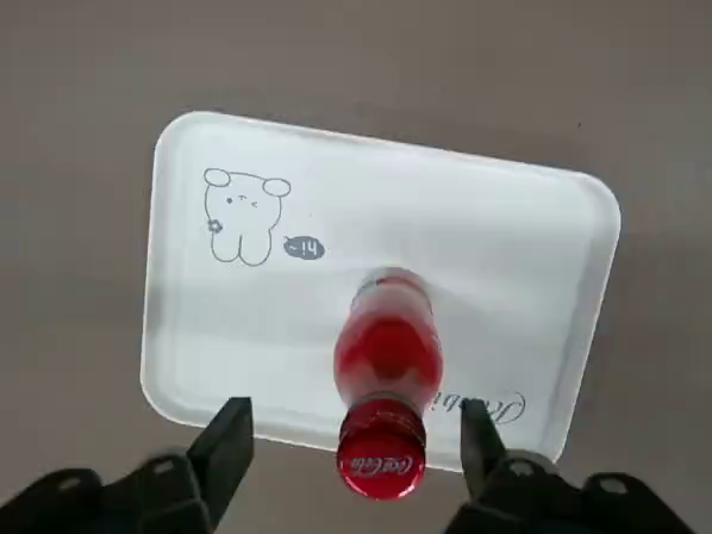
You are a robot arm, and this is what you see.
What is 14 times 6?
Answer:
14 times 6 is 84.
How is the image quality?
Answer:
Slightly soft, with dim, even lighting.
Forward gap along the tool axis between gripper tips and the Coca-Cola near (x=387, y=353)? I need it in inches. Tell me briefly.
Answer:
Approx. 1.4 in.
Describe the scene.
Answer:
A white tray with a cute cartoon animal drawing lies on a plain grayish-brown surface. A bottle with a red Coca-Cola cap stands on it, seen from above. Two black gripper fingers reach in from the bottom of the view.
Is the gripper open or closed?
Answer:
The gripper is open, with its two fingers spread apart.
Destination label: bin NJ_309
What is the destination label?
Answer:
The destination label is NJ_309.
